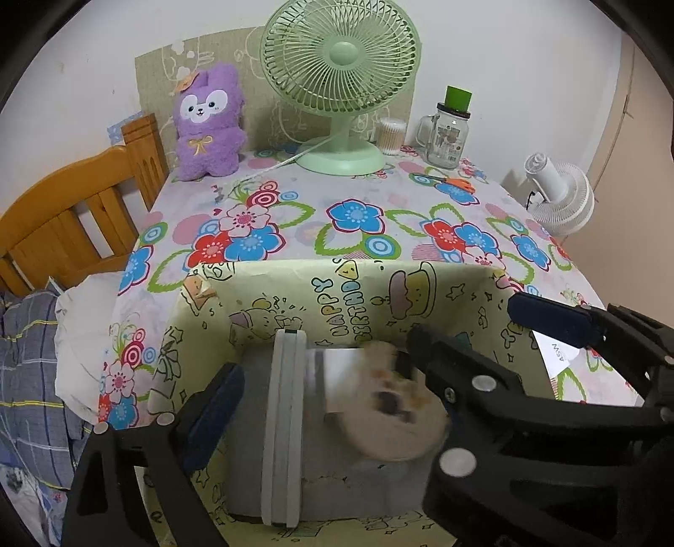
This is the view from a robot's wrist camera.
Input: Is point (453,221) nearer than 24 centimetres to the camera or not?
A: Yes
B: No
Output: B
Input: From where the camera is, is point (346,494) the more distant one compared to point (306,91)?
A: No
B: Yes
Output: A
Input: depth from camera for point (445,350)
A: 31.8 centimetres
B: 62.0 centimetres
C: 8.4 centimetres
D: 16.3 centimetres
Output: C
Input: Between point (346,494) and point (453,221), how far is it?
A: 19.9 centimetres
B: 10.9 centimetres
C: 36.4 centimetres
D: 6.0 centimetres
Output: C
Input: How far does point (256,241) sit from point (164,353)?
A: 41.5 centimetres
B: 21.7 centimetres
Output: B
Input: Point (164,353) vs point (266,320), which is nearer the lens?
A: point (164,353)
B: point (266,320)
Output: A
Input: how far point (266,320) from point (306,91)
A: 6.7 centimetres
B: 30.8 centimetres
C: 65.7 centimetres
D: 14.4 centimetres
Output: B
